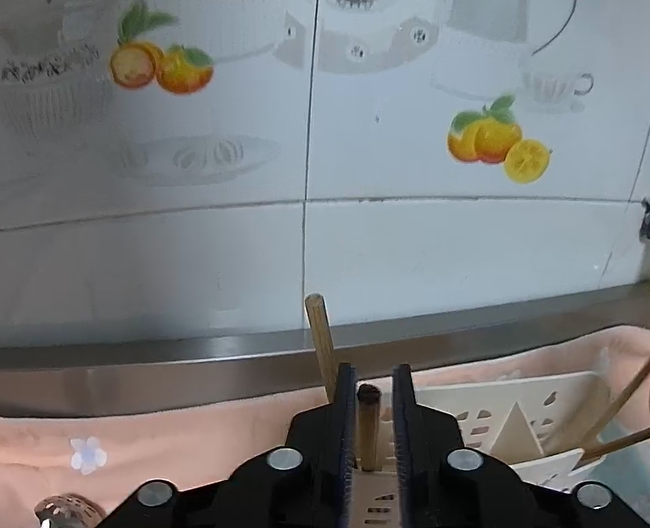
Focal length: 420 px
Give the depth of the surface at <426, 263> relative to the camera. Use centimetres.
about 33.5 centimetres
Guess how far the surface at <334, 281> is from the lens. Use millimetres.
about 326 millimetres
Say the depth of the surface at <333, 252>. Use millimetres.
about 312 millimetres
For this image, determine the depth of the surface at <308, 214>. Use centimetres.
about 29.2 centimetres
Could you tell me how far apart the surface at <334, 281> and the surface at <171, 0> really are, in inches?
about 9.1 inches
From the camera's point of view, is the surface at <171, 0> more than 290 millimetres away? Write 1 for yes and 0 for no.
0
